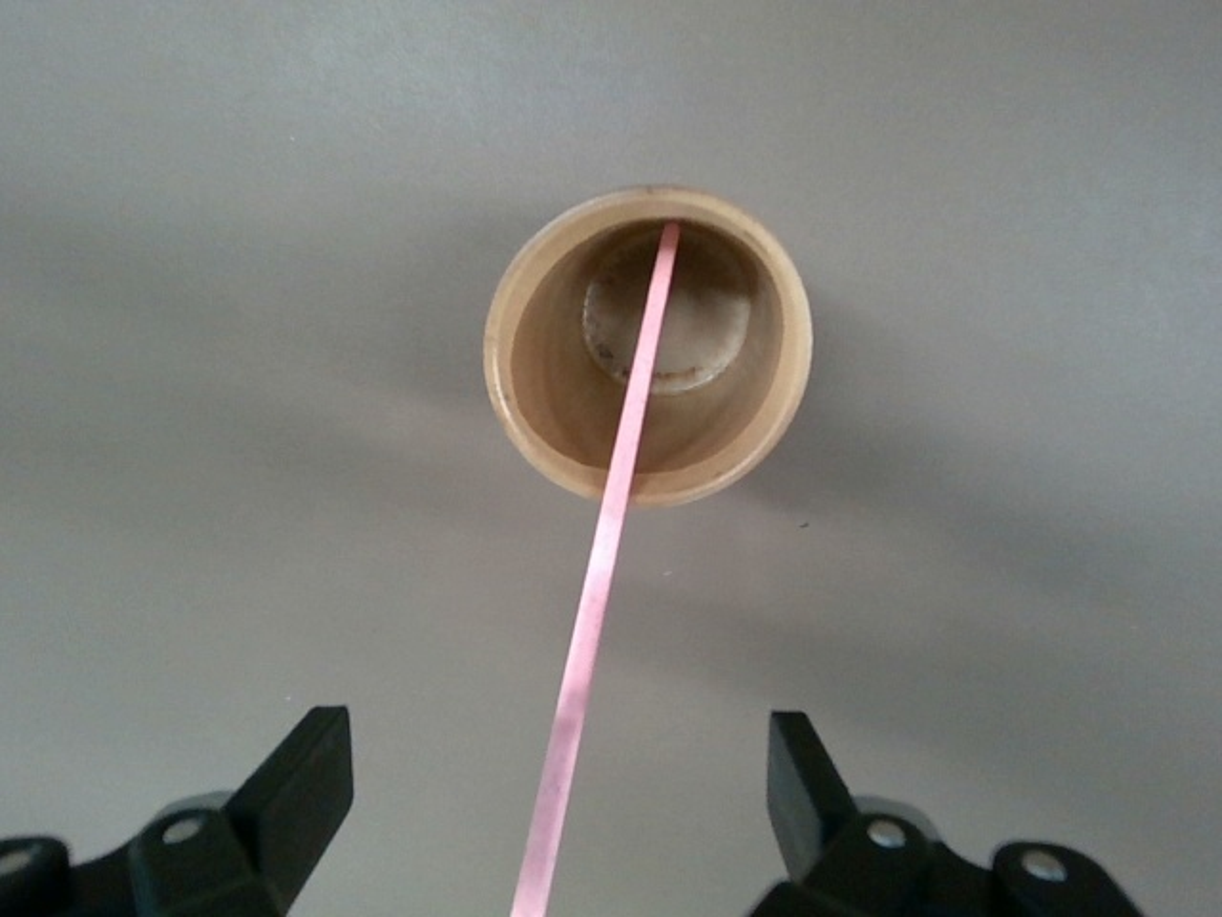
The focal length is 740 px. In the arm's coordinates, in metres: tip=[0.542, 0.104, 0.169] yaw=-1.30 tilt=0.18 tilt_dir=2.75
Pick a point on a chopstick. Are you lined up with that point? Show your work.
Chopstick: at (600, 575)
Spot straight below the gripper: (571, 712)
Error right in the picture ≈ 0.004 m
Error up in the picture ≈ 0.027 m
Picture right, in the arm's axes = (cos(yaw), sin(yaw)) = (cos(-1.30), sin(-1.30)) = (0.267, -0.964)
Picture up, in the arm's axes = (-sin(yaw), cos(yaw)) = (0.964, 0.267)
Move = error right × picture right + error up × picture up = 0.004 × (0.267, -0.964) + 0.027 × (0.964, 0.267) = (0.027, 0.003) m
New position = tip + move = (0.542, 0.104) + (0.027, 0.003) = (0.569, 0.107) m
Distance to move = √(0.027² + 0.003²) = 0.027 m
Lined up (within 0.02 m)? 0.027 ≥ 0.02, so no
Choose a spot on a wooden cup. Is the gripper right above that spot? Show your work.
Wooden cup: at (527, 384)
Spot straight below the gripper: (571, 712)
Error right in the picture ≈ -0.020 m
Error up in the picture ≈ 0.068 m
Picture right, in the arm's axes = (cos(yaw), sin(yaw)) = (cos(-1.30), sin(-1.30)) = (0.267, -0.964)
Picture up, in the arm's axes = (-sin(yaw), cos(yaw)) = (0.964, 0.267)
Move = error right × picture right + error up × picture up = -0.020 × (0.267, -0.964) + 0.068 × (0.964, 0.267) = (0.060, 0.037) m
New position = tip + move = (0.542, 0.104) + (0.060, 0.037) = (0.602, 0.141) m
Distance to move = √(0.060² + 0.037²) = 0.070 m
Lined up (within 0.02 m)? 0.070 ≥ 0.02, so no
